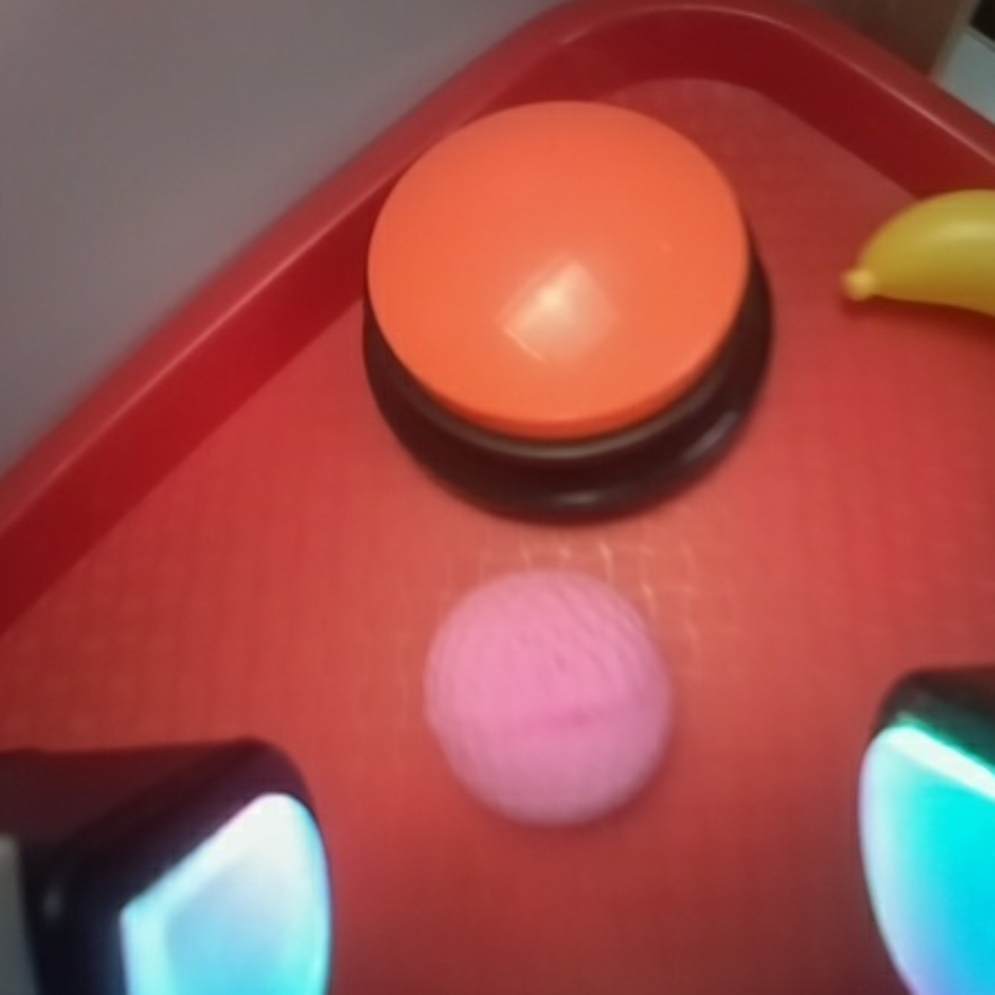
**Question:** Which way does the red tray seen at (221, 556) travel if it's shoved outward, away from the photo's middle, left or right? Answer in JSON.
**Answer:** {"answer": "left"}

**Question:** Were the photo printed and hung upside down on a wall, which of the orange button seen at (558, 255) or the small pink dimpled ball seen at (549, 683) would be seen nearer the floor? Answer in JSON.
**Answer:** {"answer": "the orange button"}

